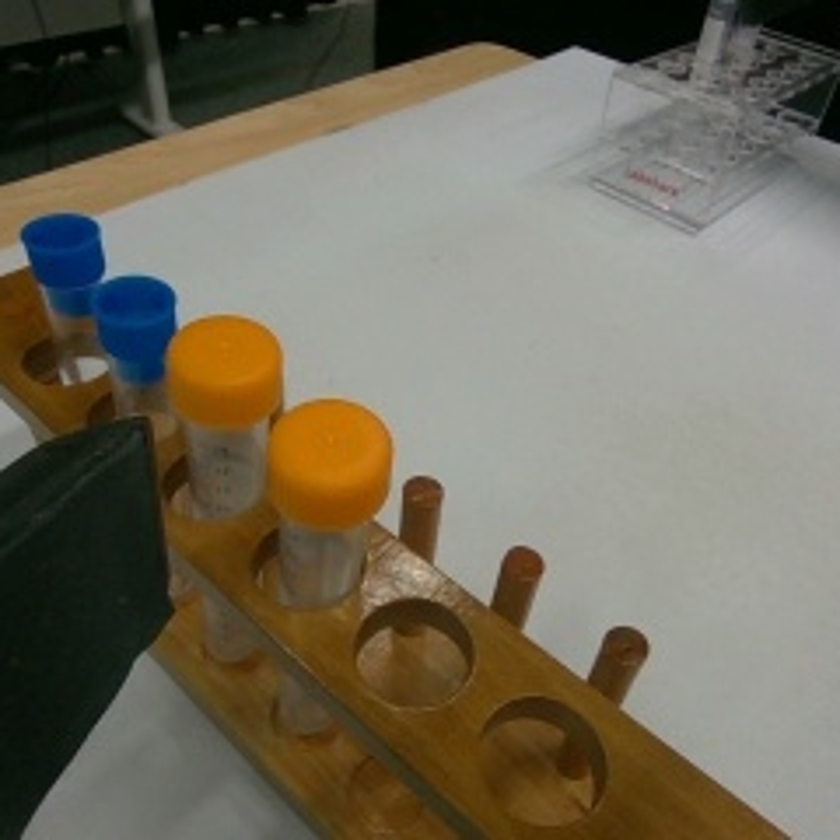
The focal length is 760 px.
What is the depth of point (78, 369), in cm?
19.0
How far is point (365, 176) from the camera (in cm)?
45.8
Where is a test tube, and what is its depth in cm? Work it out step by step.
Position in the image: (57, 236)
Edges: (55, 216), (95, 358)
Apparent span = √((95 − 55)² + (358 − 216)²) = 148 px
Physical span ≈ 3.5 cm
Depth = focal length × physical span ÷ apparent span = 760 × 3.5 ÷ 148 = 18.0 cm
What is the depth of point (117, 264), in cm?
37.1
